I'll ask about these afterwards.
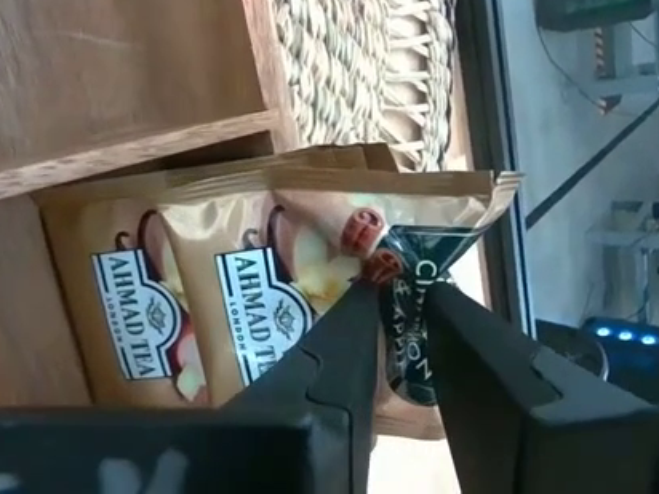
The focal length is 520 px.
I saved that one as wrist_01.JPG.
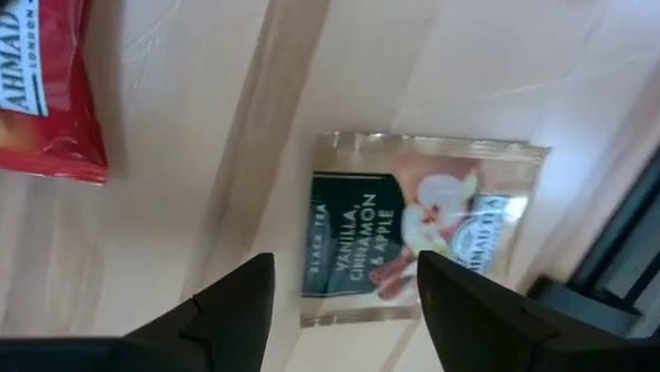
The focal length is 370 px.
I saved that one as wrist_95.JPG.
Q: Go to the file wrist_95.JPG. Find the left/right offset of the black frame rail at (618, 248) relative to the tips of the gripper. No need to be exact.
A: 11 centimetres to the right.
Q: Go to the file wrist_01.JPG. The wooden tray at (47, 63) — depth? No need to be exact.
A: 12 centimetres.
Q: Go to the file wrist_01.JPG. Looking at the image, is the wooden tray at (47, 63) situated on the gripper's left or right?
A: Left.
